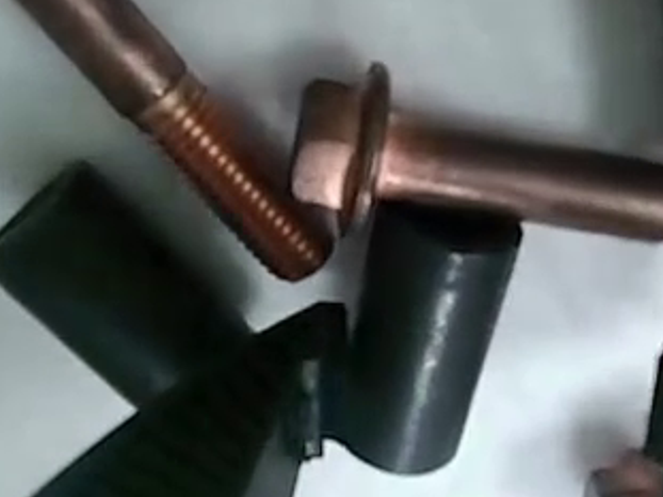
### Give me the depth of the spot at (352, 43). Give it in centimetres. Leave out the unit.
11.1

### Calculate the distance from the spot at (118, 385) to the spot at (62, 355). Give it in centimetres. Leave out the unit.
2.1

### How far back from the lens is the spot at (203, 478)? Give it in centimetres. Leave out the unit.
10.0

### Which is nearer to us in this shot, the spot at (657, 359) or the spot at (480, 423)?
spot at (657, 359)

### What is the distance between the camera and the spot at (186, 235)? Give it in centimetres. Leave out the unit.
12.7

